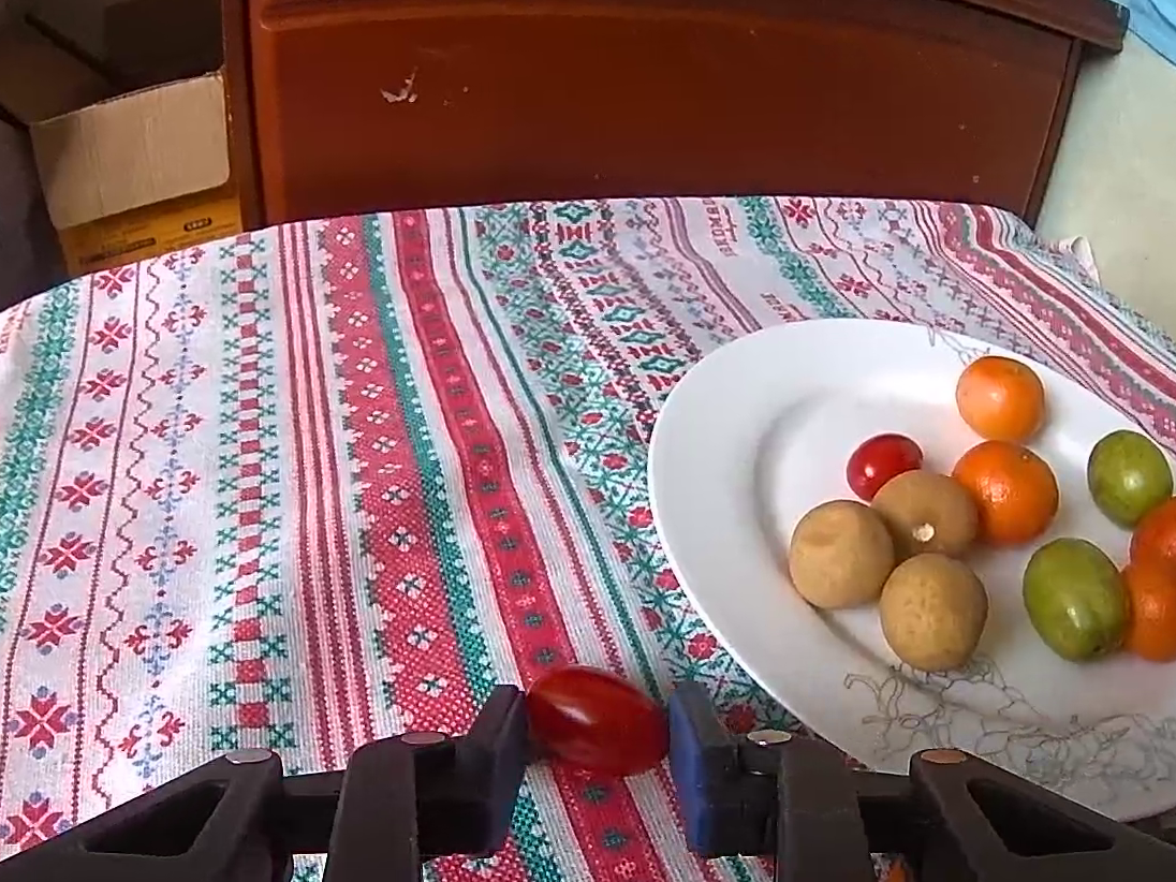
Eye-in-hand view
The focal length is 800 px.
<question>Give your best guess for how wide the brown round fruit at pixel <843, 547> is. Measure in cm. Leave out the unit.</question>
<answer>2.6</answer>
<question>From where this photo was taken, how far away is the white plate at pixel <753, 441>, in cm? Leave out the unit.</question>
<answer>23.5</answer>
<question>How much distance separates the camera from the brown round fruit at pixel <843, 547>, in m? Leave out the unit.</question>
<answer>0.180</answer>
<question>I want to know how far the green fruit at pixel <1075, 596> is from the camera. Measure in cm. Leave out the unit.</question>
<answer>17.6</answer>
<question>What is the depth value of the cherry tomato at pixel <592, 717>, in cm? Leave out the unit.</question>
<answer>15.6</answer>
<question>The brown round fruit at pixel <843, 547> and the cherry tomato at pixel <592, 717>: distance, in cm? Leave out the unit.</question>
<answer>7.0</answer>
